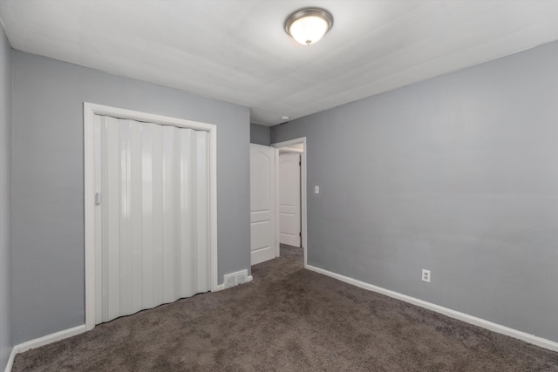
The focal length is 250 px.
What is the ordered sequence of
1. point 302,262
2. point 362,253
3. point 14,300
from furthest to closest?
point 302,262, point 362,253, point 14,300

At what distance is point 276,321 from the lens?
239cm

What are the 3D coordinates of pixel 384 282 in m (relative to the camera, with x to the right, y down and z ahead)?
(1.26, 1.16, 2.98)

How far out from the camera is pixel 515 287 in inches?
83.3

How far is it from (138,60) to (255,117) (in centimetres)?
195

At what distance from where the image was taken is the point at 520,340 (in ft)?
6.73

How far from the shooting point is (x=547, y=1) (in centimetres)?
150

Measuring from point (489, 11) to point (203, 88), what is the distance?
2.48 meters

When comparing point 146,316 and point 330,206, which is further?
point 330,206

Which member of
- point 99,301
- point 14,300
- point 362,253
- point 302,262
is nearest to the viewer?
point 14,300

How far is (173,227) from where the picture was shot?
2.84 metres

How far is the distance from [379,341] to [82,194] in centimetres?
286

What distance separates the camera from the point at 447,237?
2.48 metres

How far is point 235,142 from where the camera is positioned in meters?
3.27

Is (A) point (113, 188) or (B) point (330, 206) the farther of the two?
(B) point (330, 206)

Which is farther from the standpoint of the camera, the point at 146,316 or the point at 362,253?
the point at 362,253

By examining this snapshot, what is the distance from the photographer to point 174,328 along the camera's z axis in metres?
2.27

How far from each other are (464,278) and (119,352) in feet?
10.1

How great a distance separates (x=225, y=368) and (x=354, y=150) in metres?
2.71

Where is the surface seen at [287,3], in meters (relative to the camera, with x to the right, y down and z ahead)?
(0.05, -1.10, 1.49)

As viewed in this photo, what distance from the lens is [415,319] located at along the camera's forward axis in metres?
2.40

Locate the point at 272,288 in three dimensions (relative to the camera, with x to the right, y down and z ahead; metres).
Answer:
(-0.08, 1.30, 3.14)

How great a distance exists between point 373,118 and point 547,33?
4.96ft
